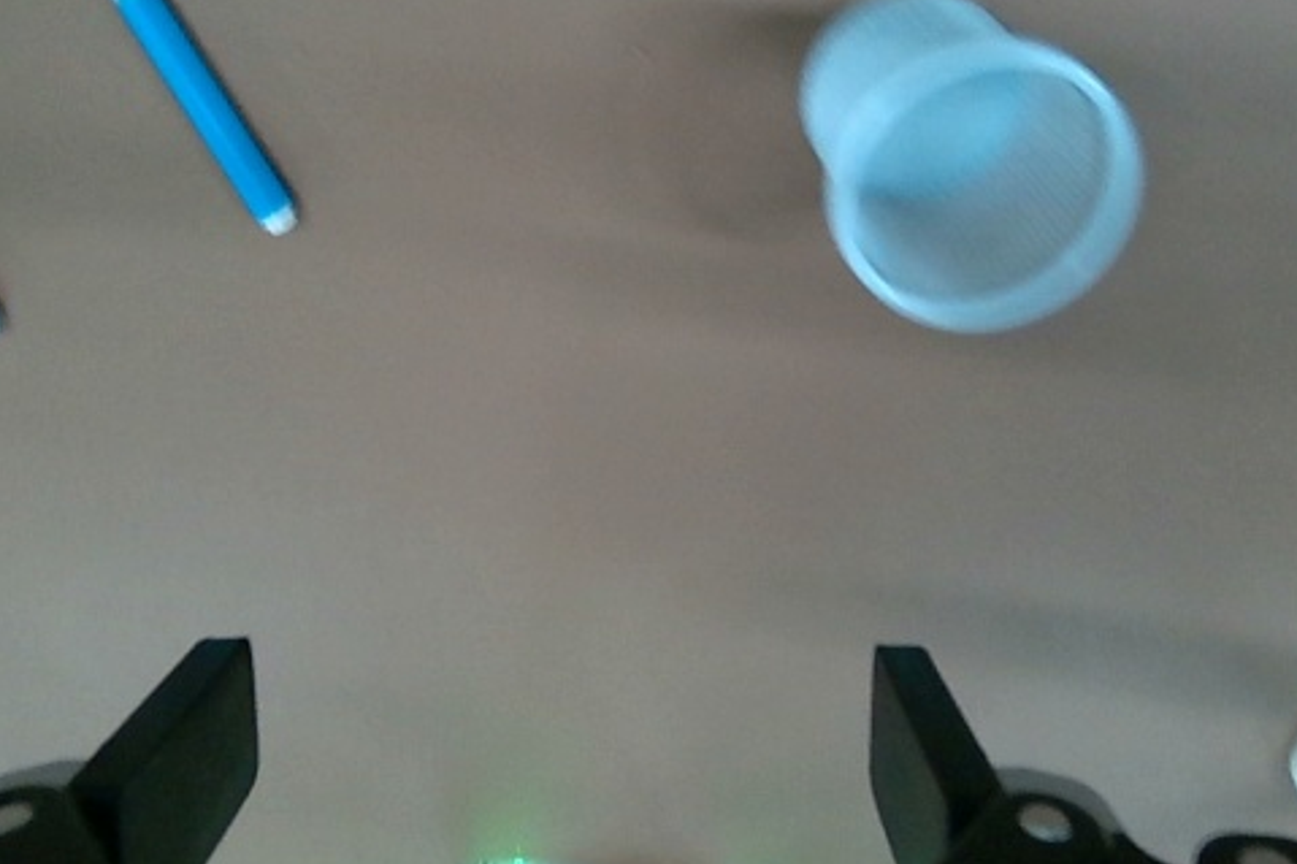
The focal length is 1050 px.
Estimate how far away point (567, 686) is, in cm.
54.2
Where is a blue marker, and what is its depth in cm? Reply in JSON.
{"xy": [147, 14], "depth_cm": 37.3}
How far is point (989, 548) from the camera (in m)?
0.503
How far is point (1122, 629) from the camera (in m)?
0.530
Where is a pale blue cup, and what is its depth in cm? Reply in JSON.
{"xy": [978, 155], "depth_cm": 40.3}
